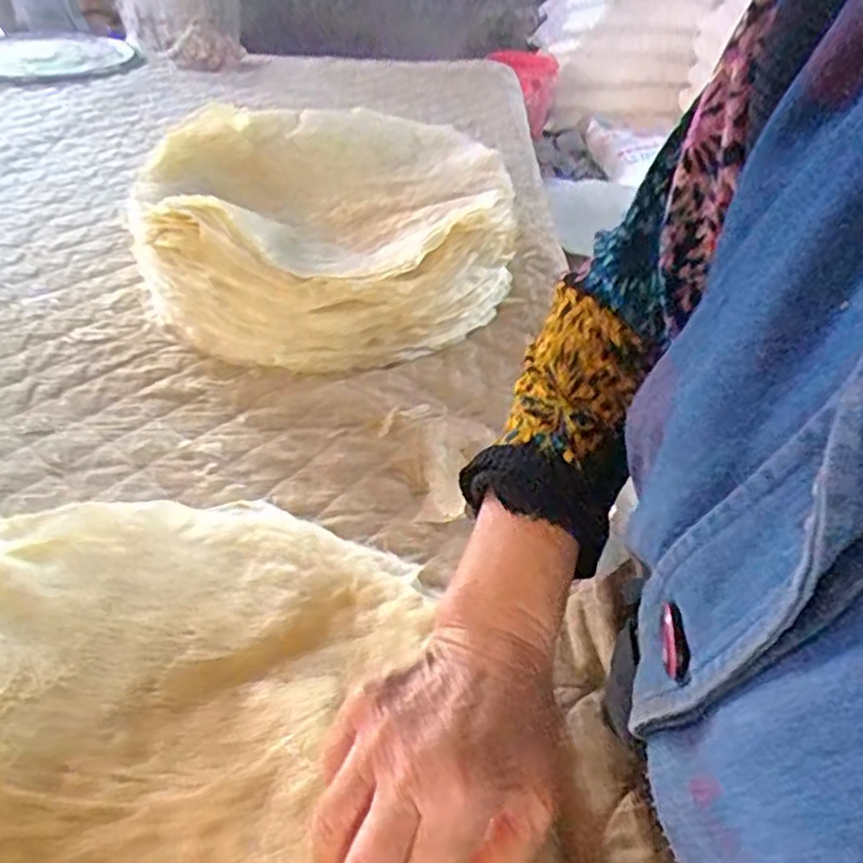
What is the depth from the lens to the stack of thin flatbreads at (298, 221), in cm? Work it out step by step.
Edges: (130, 233), (515, 233)
Real size across the view ≈ 41.5 cm
Size in the image = 515 − 130 = 385 px
Focal length ≈ 720 px
Depth = focal length × real size / size in the image = 720 × 41.5 / 385 = 77.6 cm
